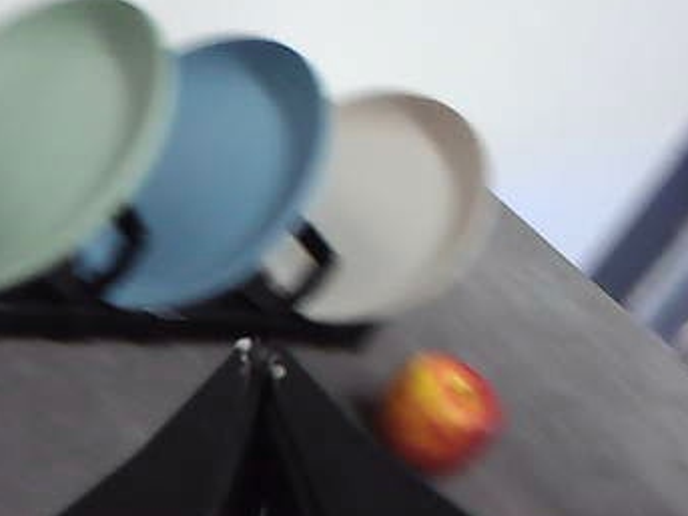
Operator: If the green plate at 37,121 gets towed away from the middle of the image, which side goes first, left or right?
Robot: left
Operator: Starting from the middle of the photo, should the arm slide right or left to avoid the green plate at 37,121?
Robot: right
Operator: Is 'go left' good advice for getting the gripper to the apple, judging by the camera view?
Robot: no
